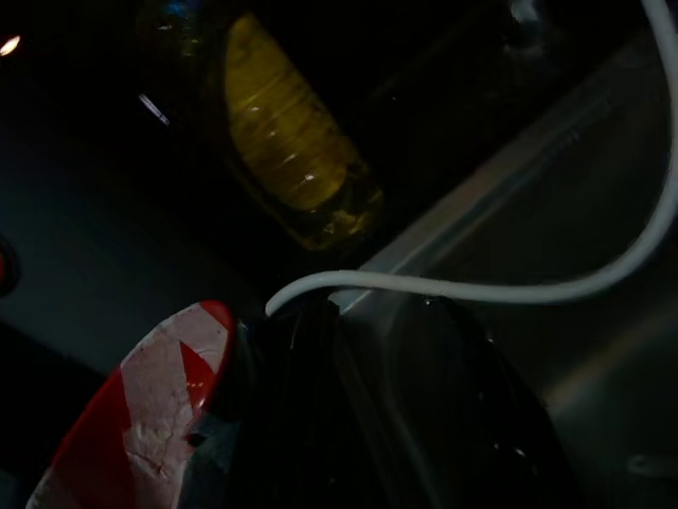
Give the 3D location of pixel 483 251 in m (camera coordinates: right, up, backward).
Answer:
(0.104, 0.002, -0.326)

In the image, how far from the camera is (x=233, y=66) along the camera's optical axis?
0.29 meters

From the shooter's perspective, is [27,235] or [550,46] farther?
[550,46]

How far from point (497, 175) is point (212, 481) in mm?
269

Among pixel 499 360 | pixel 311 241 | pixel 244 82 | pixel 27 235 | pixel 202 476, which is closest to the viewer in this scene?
pixel 499 360

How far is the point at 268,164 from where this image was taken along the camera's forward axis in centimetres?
32.8

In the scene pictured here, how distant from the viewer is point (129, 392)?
0.26 metres

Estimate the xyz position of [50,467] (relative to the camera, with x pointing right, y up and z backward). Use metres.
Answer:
(-0.155, -0.111, -0.224)

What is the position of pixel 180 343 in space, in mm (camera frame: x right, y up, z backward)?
(-104, -56, -270)

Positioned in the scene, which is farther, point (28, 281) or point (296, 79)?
point (296, 79)

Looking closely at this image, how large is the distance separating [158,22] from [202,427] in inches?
9.52

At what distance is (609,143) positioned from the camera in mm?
316

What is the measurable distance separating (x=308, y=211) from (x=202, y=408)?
20.5cm

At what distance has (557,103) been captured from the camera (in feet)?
1.06

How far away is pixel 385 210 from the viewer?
352 mm

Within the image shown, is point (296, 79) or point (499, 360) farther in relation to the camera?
point (296, 79)

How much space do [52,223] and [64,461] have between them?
0.424 ft

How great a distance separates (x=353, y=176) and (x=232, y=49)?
0.12 metres

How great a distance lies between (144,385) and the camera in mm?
266

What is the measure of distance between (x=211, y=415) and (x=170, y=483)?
11.3cm

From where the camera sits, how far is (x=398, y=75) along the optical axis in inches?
15.26

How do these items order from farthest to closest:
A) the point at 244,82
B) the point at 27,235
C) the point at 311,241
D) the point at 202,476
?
the point at 311,241
the point at 244,82
the point at 27,235
the point at 202,476

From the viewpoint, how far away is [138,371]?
10.44 inches
